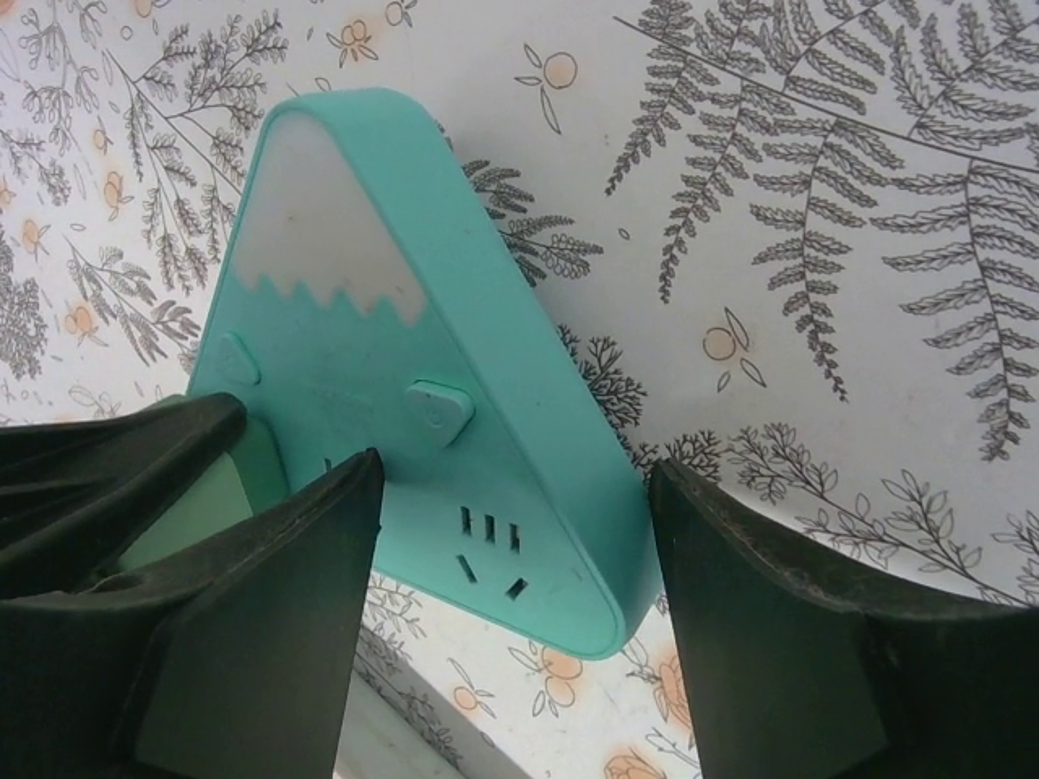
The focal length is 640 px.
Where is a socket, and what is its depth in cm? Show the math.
Location: (406, 325)
Edges: (253, 158), (539, 641)
Apparent span = √((539 − 253)² + (641 − 158)²) = 561 px
Actual span ≈ 12.1 cm
Depth = focal length × actual span / apparent span = 640 × 12.1 / 561 = 13.8 cm
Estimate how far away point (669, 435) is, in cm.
15.4
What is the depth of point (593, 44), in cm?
14.4
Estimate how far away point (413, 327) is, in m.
0.13
